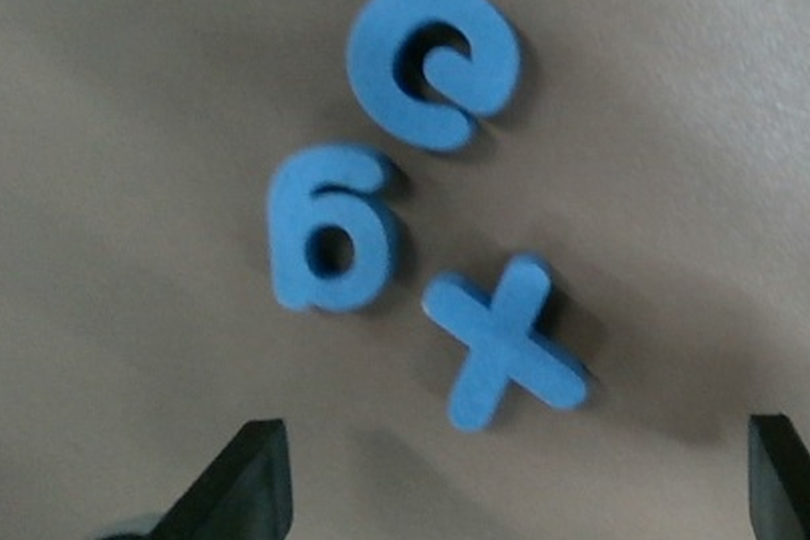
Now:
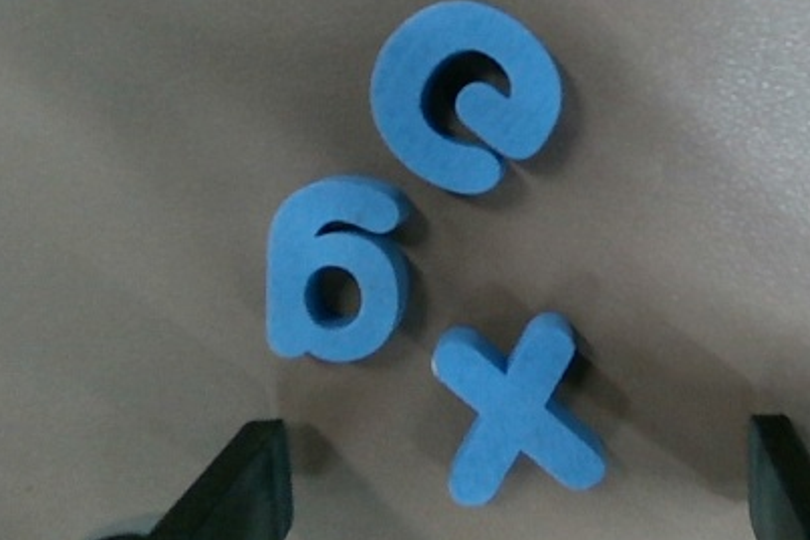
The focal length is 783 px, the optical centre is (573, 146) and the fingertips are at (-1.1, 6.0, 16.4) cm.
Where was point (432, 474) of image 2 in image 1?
[433, 406]
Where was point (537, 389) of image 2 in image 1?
[519, 321]
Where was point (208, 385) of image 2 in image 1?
[224, 342]
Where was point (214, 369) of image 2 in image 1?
[228, 326]
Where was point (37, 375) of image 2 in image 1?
[69, 345]
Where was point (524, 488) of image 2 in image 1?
[516, 411]
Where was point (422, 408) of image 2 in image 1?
[418, 346]
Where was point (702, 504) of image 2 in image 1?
[682, 424]
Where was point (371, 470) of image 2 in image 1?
[379, 407]
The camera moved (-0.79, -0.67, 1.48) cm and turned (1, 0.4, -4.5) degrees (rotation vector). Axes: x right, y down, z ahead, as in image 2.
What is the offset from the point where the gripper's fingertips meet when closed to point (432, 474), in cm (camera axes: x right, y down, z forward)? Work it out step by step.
Match in image 1: (433, 406)
Lens distortion: small
With the camera's turn undone = (433, 406) rotated by (-1, -0.4, 4.5) degrees = (406, 409)
Parallax in y = 409 - 474 = -65 px
Pixels from centre = 409 - 146 = 263 px
Depth = (focal length × move down - pixels from centre × move ahead) / parallax = (783 × (-0.67) - 263 × 1.48) / (-65) = (-524.61 - 389.24) / (-65) = -913.85 / (-65) = 14.1 cm
Right of the camera = (x - centre x) × depth / focal length = (432 - 573) × 14.1 / 783 = -2.5 cm
Down from the camera = (y - centre y) × depth / focal length = (474 - 146) × 14.1 / 783 = 5.9 cm
From the fingertips = (right, down, depth) - fingertips = (-2.5, 5.9, 14.1) - (-1.1, 6.0, 16.4) = (-1.4, -0.1, -2.3) cm
Would closing now pinch that exact spot? yes
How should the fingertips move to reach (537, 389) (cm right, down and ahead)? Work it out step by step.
Match in image 1: (519, 321)
Lens distortion: small
With the camera's turn undone = (519, 321) rotated by (-1, -0.4, 4.5) degrees = (499, 330)
Parallax in y = 330 - 389 = -59 px
Pixels from centre = 330 - 146 = 184 px
Depth = (focal length × move down - pixels from centre × move ahead) / parallax = (783 × (-0.67) - 184 × 1.48) / (-59) = (-524.61 - 272.32) / (-59) = -796.93 / (-59) = 13.5 cm
Right of the camera = (x - centre x) × depth / focal length = (537 - 573) × 13.5 / 783 = -0.6 cm
Down from the camera = (y - centre y) × depth / focal length = (389 - 146) × 13.5 / 783 = 4.2 cm
From the fingertips = (right, down, depth) - fingertips = (-0.6, 4.2, 13.5) - (-1.1, 6.0, 16.4) = (0.5, -1.8, -2.9) cm
Would closing now pinch that exact spot? no
